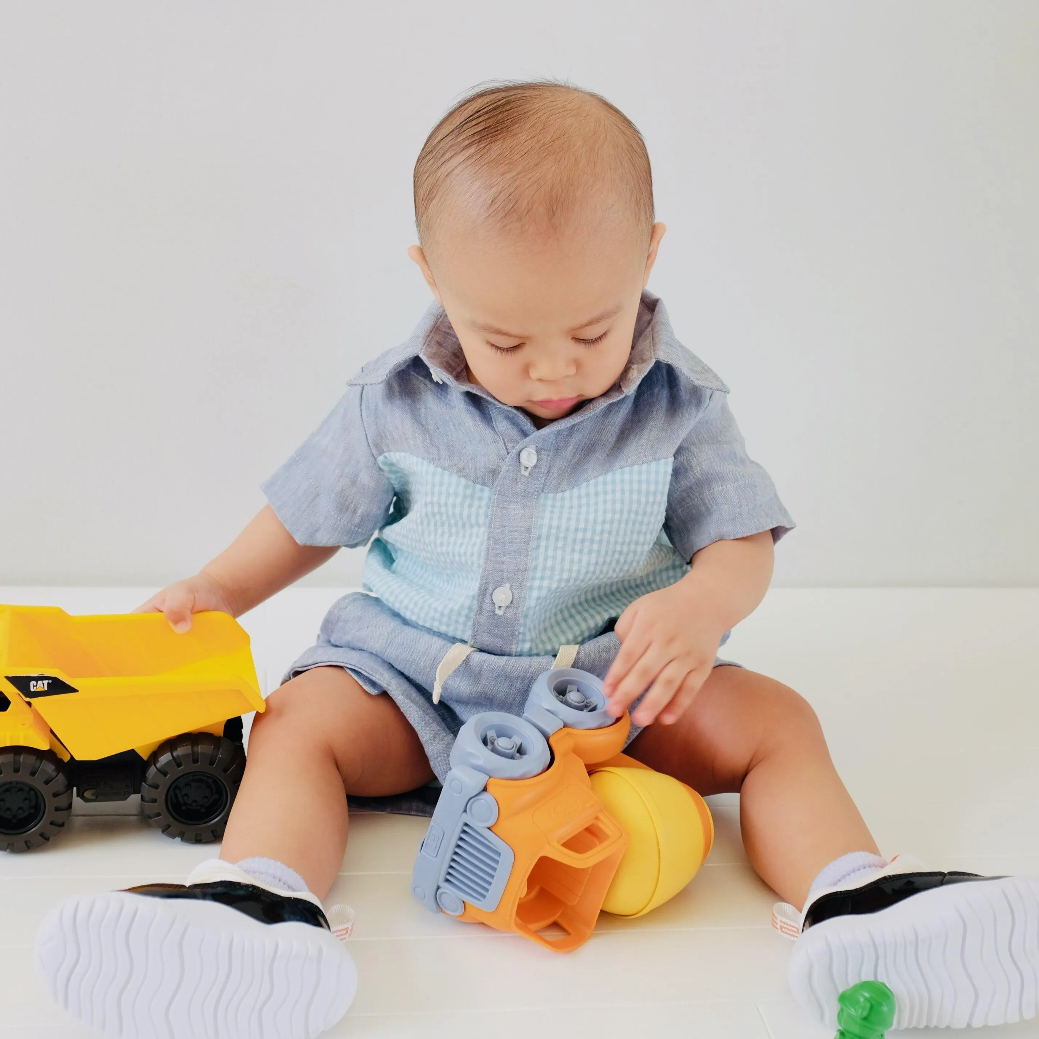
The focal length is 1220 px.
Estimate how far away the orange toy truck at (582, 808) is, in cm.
85.5
